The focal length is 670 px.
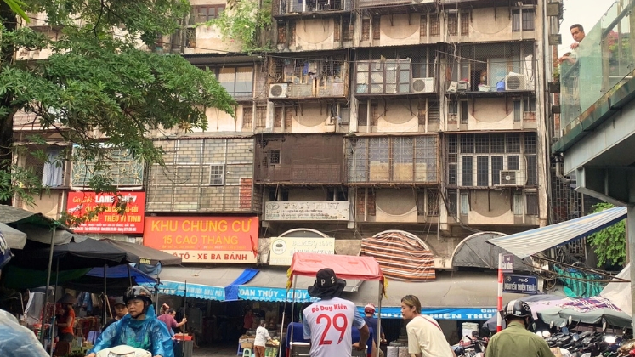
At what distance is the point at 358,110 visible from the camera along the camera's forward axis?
2660 centimetres

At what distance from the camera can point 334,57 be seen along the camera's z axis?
89.9 feet

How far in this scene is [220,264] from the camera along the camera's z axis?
2573 centimetres

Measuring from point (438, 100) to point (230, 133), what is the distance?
817 centimetres

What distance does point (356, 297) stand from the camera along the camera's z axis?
2174 cm

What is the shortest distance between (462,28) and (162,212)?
13654 mm

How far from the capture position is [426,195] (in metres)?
25.0

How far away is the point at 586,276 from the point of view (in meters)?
19.7

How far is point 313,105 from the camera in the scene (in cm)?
2705

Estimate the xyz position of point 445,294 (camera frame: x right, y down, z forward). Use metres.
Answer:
(4.25, 3.88, 22.05)

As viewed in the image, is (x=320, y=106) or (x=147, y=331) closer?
(x=147, y=331)

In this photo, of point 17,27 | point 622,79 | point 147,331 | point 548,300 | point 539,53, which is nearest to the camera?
point 147,331

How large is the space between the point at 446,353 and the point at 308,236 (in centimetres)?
1862

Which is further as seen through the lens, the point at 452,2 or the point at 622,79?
the point at 452,2

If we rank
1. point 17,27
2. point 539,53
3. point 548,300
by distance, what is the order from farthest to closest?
point 539,53
point 548,300
point 17,27

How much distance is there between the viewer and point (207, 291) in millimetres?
22843

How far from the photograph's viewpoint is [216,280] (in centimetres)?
2419

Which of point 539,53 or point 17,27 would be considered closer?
point 17,27

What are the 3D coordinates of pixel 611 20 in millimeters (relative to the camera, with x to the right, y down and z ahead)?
(4265, -2271, 9839)

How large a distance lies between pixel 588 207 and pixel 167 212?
54.2ft

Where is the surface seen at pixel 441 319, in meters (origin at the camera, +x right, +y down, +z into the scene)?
(4.04, 4.58, 21.45)

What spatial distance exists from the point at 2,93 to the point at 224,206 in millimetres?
16330

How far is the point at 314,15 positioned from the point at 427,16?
4467 millimetres
